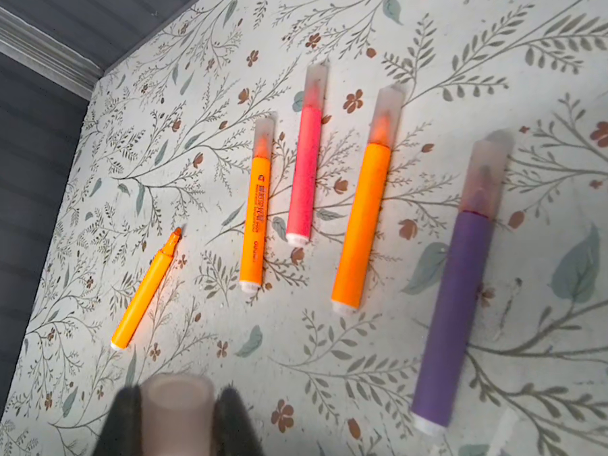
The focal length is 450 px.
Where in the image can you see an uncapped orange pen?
(145, 298)

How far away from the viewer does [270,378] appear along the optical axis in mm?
314

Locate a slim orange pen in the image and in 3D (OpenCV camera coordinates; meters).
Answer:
[256,217], at (-0.038, -0.008, 0.347)

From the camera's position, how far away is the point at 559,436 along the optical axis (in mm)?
225

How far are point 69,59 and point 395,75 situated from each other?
2.056ft

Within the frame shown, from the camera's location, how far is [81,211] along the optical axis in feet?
1.889

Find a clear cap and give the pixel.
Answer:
(177, 409)

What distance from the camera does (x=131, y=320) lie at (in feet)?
1.341

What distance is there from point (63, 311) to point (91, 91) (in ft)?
1.323

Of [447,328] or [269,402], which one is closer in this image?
[447,328]

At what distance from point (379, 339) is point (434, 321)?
37mm

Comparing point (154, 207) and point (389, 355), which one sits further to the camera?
point (154, 207)

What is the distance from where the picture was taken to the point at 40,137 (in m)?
0.667

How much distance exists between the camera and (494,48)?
28.5 cm

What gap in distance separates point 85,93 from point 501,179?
0.706 m

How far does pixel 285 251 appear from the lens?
1.104 feet

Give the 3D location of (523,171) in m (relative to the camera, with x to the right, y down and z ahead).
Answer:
(0.103, -0.029, 0.259)

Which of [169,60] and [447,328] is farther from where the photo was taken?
[169,60]

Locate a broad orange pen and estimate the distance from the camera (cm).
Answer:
(363, 224), 29.1 cm

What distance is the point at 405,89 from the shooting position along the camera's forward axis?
1.030ft

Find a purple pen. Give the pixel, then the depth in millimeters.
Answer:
(457, 308), 248 millimeters

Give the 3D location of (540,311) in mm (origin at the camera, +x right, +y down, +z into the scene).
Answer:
(97, 31, 239)
